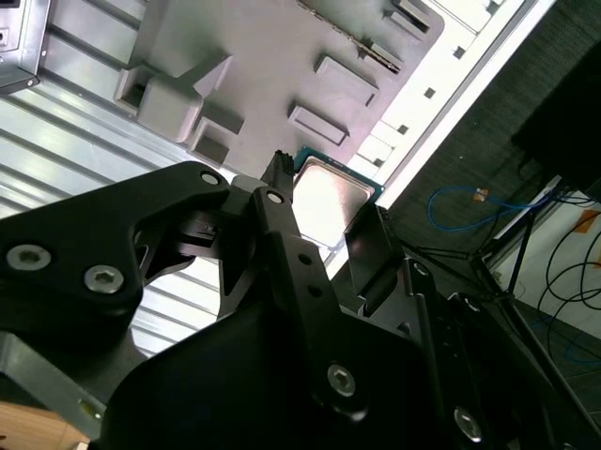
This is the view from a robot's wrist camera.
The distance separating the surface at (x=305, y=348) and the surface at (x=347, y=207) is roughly 100 mm.
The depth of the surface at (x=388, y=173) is 384 mm.
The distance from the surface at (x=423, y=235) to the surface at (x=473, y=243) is 204 mm.
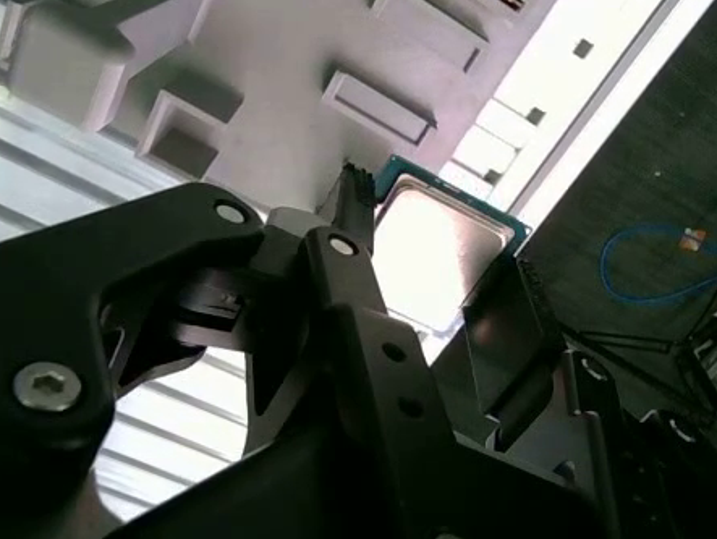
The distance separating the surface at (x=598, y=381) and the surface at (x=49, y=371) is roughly 92 mm.
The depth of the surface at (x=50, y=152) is 361 mm.
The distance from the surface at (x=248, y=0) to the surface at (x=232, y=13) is 10 mm.
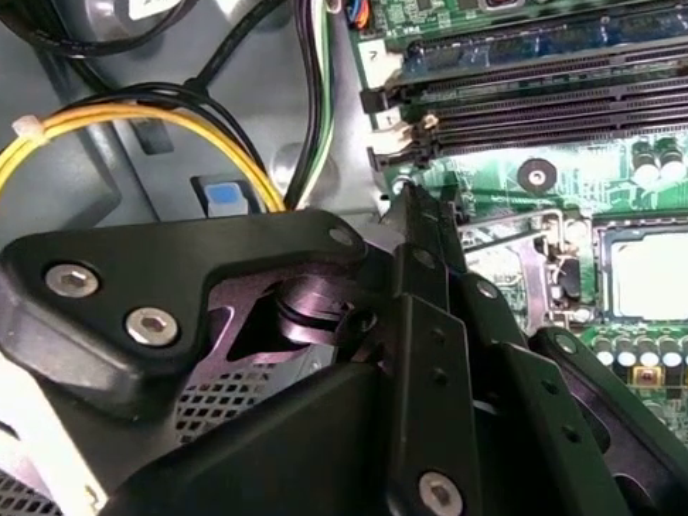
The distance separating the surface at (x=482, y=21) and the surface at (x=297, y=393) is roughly 119 mm.
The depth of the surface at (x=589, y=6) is 140 mm.
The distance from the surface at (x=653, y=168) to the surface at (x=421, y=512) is 132 mm.
